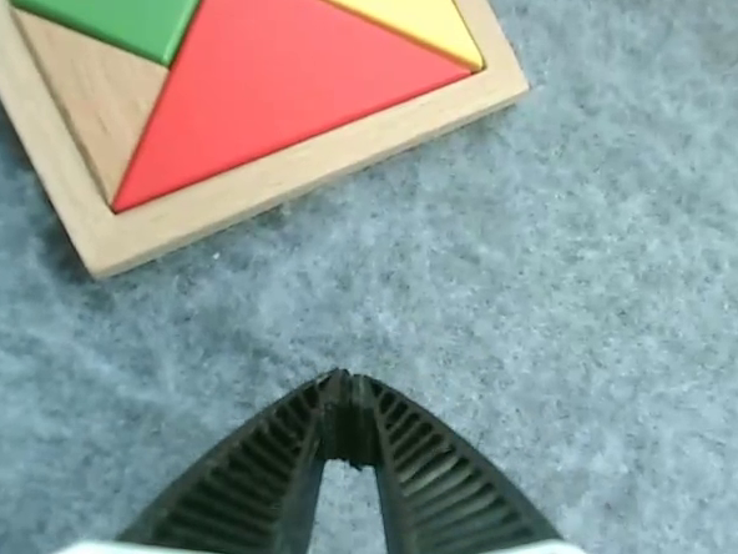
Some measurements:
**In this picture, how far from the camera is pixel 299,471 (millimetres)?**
93 mm

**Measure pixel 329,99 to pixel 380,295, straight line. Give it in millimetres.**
50 mm

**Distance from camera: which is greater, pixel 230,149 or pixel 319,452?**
pixel 230,149

